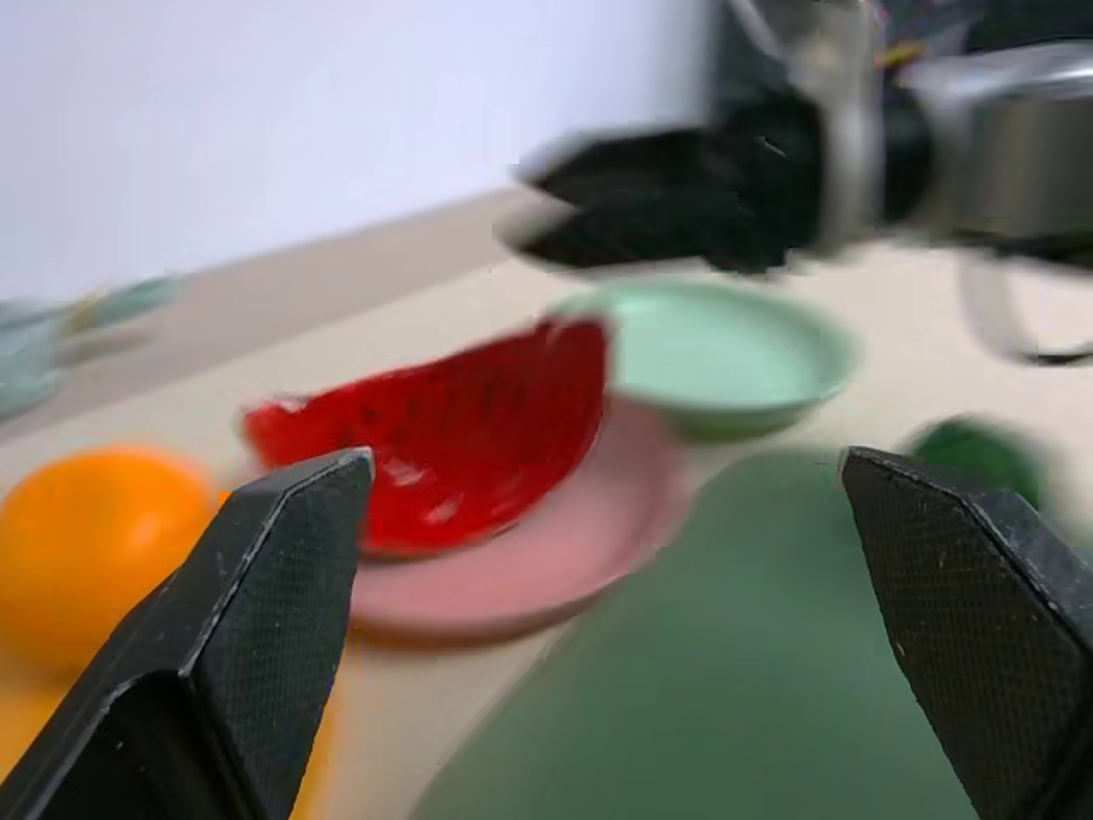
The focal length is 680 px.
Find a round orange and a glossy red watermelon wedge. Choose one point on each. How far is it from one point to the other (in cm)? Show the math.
Round orange: at (105, 521), depth ≈ 21.4 cm
Glossy red watermelon wedge: at (475, 431), depth ≈ 30.6 cm
Difference in the image plane ≈ 11.3 cm
Depth difference = 30.6 − 21.4 = 9.2 cm
Distance = √(difference in the image plane² + depth difference²) = √(11.3² + 9.2²) = 14.6 cm
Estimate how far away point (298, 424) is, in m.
0.307
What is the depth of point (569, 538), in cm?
28.7
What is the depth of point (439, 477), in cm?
30.5
